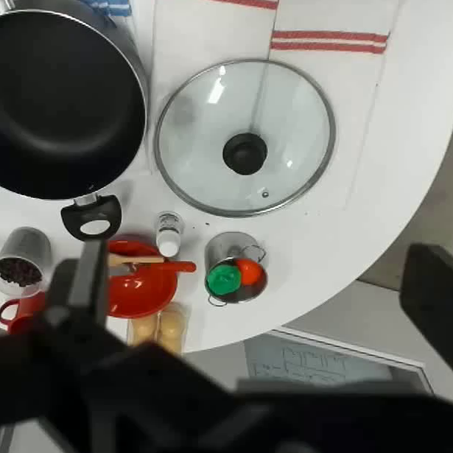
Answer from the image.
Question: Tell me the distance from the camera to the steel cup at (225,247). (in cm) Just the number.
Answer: 85.1

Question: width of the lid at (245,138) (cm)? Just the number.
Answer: 24.9

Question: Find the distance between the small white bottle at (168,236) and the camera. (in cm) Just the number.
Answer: 80.1

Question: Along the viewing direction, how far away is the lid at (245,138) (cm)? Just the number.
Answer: 73.2

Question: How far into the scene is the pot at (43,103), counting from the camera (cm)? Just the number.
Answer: 73.4

